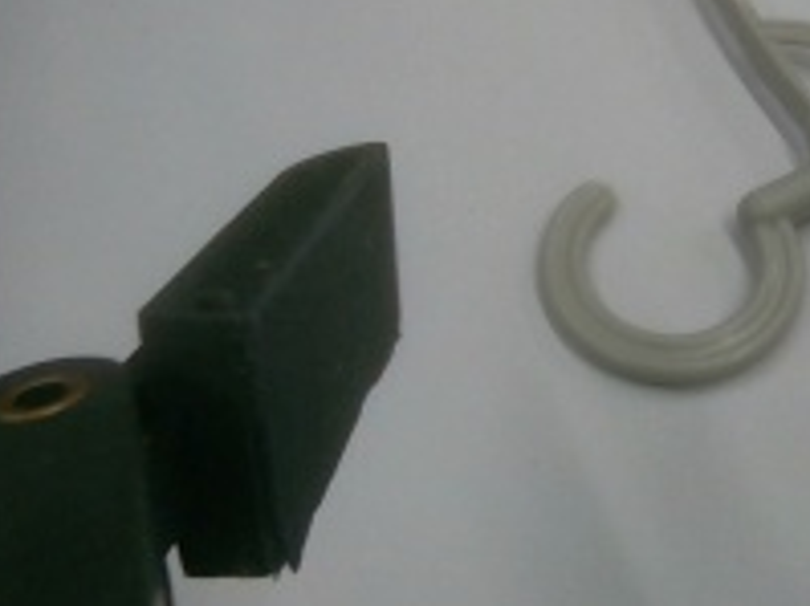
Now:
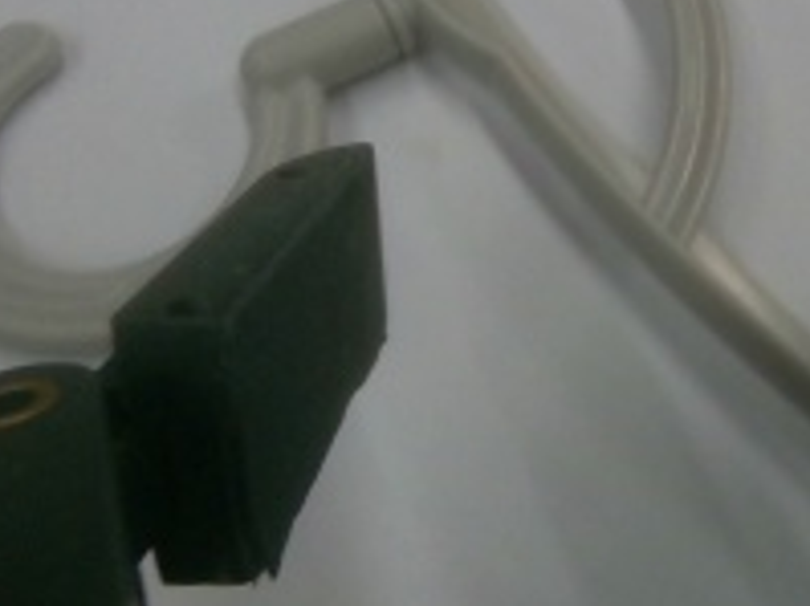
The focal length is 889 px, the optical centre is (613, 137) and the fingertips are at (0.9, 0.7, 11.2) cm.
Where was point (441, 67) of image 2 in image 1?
out of view
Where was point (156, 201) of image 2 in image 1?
[696, 296]
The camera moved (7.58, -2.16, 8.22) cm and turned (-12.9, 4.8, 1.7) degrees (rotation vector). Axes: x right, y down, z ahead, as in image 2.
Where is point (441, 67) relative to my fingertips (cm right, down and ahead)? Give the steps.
In image 1: out of view, so can't triangulate
Estimated depth ≈ 15.9 cm
Right of the camera = (x − centre x) × depth ÷ focal length = (441 − 613) × 15.9 ÷ 889 = -3.1 cm
Down from the camera = (y − centre y) × depth ÷ focal length = (67 − 137) × 15.9 ÷ 889 = -1.3 cm
From the fingertips = (right, down, depth) − fingertips = (-3.1, -1.3, 15.9) − (0.9, 0.7, 11.2) = (-4.0, -2.0, 4.7) cm
Is that point where the fingertips would close? no
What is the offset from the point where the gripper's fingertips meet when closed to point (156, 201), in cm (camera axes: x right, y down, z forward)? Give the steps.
In image 1: (696, 296)
Lens distortion: small
Corrected for the turn = (696, 296) rotated by (12.9, -4.8, -1.7) degrees = (622, 92)
Disparity in x = 622 − 156 = 466 px
Pixels from centre = 622 − 613 = 9 px
Depth = (focal length × move right − pixels from centre × move ahead) ÷ disparity = (889 × 7.58 − 9 × 8.22) ÷ 466 = (6738.62 − 73.98) ÷ 466 = 6664.64 ÷ 466 = 14.3 cm
Right of the camera = (x − centre x) × depth ÷ focal length = (156 − 613) × 14.3 ÷ 889 = -7.4 cm
Down from the camera = (y − centre y) × depth ÷ focal length = (201 − 137) × 14.3 ÷ 889 = 1.0 cm
From the fingertips = (right, down, depth) − fingertips = (-7.4, 1.0, 14.3) − (0.9, 0.7, 11.2) = (-8.3, 0.3, 3.1) cm
Is that point where the fingertips would close? no
